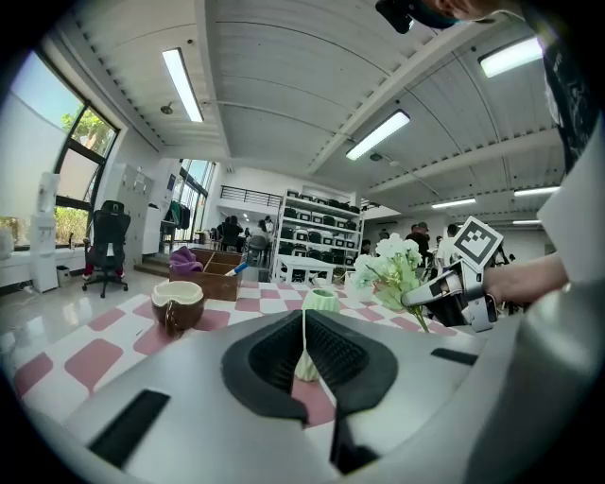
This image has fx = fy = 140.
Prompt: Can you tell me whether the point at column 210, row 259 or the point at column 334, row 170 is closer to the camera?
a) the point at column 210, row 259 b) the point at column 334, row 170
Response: a)

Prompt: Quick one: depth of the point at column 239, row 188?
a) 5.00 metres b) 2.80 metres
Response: a)

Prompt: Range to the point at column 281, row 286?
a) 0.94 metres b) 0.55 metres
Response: b)

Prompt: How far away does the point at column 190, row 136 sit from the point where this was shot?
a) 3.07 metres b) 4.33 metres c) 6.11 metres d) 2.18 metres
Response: d)

